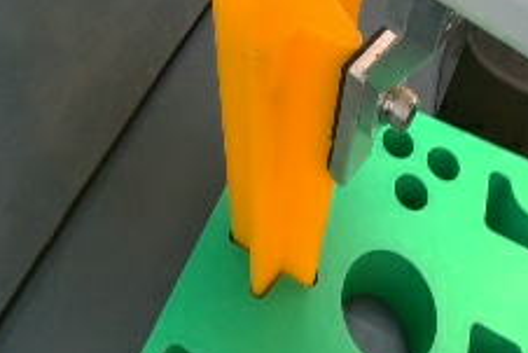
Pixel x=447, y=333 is 1.8 inches above the work surface.
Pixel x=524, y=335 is 1.8 inches above the work surface.
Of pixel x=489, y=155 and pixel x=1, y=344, pixel x=1, y=344 is lower.
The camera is 9.6 inches above the work surface.
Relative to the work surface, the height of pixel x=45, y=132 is 1.5 inches.
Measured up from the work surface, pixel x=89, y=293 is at 0.0 inches.
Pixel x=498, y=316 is 1.8 inches above the work surface.
